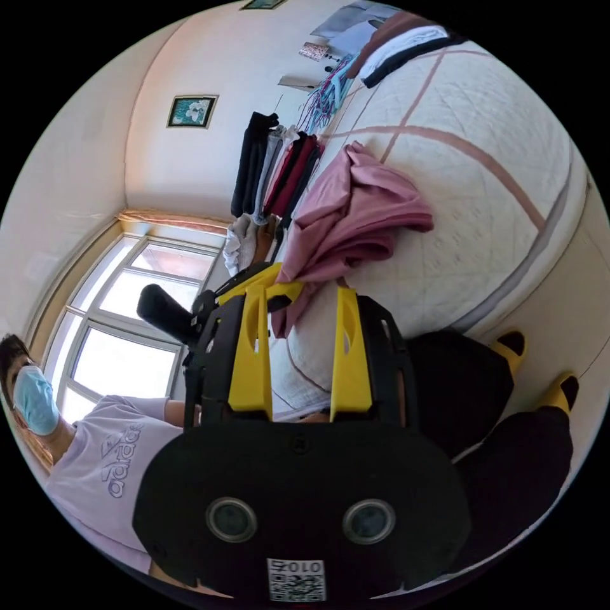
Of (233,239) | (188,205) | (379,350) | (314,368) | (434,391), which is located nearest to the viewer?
(379,350)

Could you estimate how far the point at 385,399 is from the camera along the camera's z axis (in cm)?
6.1

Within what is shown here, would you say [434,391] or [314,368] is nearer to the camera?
[434,391]

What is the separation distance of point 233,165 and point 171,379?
1.866 meters

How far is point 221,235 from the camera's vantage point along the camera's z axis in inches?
66.16

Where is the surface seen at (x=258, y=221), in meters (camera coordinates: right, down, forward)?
(-0.154, -0.291, 0.523)

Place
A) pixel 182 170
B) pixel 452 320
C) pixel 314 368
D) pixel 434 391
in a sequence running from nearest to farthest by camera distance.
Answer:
pixel 434 391 → pixel 452 320 → pixel 314 368 → pixel 182 170

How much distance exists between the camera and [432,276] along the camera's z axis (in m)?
0.111

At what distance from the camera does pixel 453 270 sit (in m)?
0.099

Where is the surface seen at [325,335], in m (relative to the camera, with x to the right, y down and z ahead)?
(0.022, 0.027, 0.202)

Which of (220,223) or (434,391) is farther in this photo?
(220,223)

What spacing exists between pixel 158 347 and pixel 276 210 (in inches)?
49.16

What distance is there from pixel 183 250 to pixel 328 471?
2227mm

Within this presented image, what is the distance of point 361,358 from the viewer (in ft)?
0.248

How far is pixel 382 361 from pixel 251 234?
659 mm

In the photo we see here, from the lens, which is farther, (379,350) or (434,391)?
(434,391)

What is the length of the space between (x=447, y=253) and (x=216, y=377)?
155 millimetres

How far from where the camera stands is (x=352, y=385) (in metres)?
0.066

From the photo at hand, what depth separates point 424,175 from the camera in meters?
0.089

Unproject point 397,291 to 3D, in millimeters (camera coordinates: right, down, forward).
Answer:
(75, -17, 134)

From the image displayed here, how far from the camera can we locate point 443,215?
8.8cm

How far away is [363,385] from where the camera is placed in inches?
2.61

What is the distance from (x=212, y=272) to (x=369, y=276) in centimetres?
157.7
